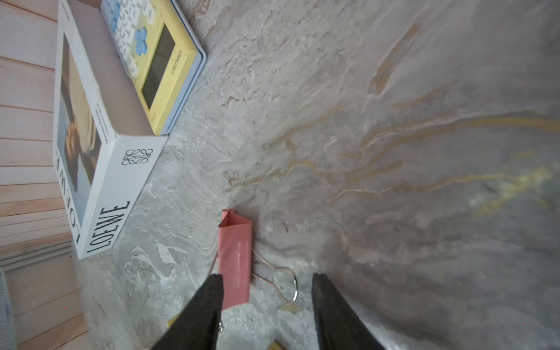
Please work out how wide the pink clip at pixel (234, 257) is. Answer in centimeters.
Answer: about 2.2 cm
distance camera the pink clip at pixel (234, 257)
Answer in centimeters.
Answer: about 11.8 cm
